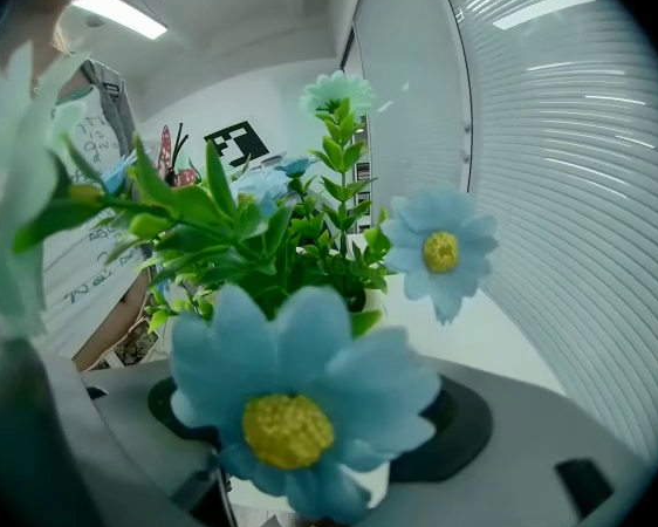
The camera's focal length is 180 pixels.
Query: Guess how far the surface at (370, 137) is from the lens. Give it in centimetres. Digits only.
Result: 129.1
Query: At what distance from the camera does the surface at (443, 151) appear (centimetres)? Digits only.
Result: 56.8
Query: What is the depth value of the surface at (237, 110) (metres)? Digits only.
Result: 1.754
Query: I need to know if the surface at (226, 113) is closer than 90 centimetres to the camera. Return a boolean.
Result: False
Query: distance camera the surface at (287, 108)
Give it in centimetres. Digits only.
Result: 183.7
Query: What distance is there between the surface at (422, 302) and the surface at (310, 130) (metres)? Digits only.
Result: 2.484
